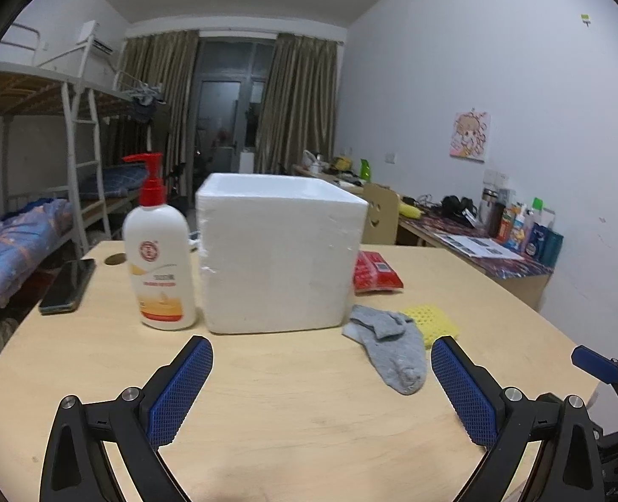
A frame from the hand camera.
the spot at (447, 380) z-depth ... 82 mm
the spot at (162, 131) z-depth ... 2727 mm
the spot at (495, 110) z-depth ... 984 mm
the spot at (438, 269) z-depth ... 547 mm
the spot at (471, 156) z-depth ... 1218 mm
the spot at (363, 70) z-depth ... 2501 mm
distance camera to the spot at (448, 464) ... 140 mm
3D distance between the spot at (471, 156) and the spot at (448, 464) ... 1535 mm
